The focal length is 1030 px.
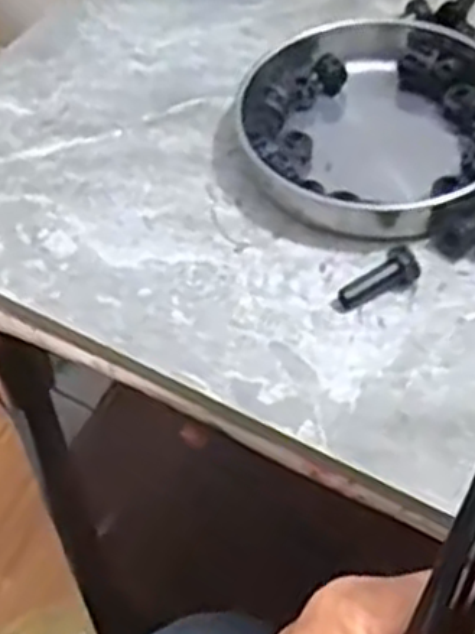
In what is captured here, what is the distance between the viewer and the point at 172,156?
55.5 centimetres

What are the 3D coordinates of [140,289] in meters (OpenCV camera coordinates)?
(-0.046, -0.012, 0.495)

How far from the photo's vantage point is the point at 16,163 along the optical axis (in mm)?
557

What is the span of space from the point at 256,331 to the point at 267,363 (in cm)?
2.0

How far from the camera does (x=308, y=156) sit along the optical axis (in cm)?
54.3

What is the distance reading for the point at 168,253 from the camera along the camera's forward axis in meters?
0.51

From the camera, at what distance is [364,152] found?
569mm

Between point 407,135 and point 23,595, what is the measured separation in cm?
88.1

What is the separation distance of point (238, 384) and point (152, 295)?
70 mm

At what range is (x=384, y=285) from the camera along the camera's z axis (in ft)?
1.57

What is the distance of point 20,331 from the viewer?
0.50m

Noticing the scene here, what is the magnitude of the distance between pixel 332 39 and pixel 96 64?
0.14 meters

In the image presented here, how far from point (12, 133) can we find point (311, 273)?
0.626 feet

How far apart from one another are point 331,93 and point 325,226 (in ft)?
0.36

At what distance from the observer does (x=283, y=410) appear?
0.44 meters

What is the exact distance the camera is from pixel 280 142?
537 millimetres

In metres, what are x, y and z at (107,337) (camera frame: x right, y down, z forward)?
(-0.059, 0.010, 0.474)

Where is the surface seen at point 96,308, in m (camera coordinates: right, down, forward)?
(-0.066, -0.003, 0.485)
